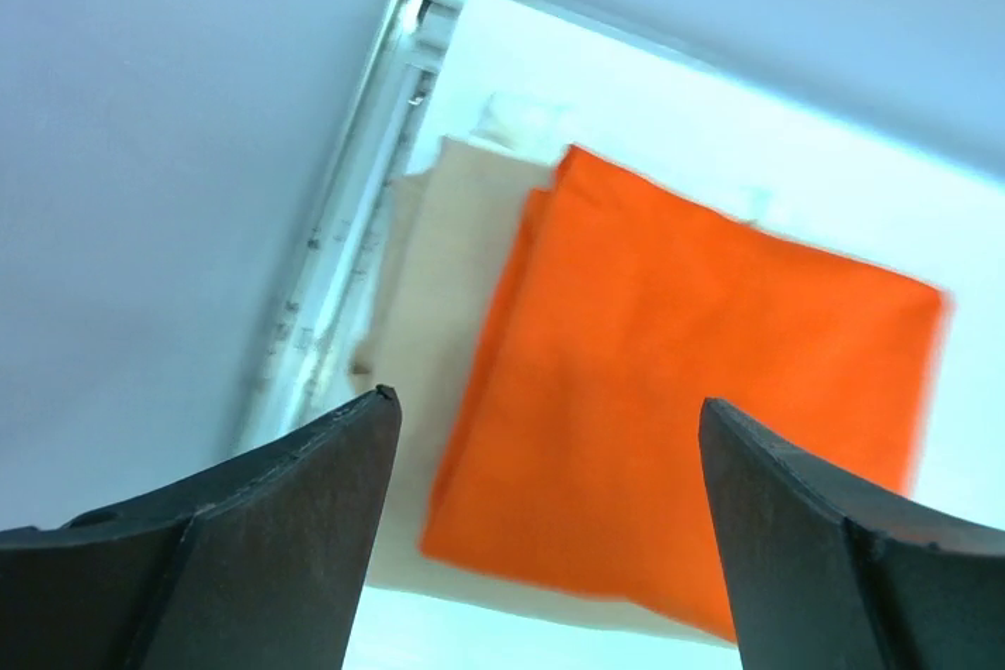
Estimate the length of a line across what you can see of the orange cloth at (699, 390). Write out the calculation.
Physical size ≈ 21.4 cm
Opposite edges: (633, 601), (751, 227)
Apparent size = √((751 - 633)² + (601 - 227)²) = 392 px
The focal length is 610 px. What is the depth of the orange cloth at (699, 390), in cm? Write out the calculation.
Distance from the camera = focal length × physical size / apparent size = 610 × 21.4 / 392 = 33.3 cm
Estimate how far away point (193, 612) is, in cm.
6.0
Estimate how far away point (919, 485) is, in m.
0.39
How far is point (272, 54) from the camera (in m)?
0.30
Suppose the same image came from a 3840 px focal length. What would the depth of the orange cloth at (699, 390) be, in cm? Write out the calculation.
Distance from the camera = focal length × physical size / apparent size = 3840 × 21.4 / 392 = 209.6 cm
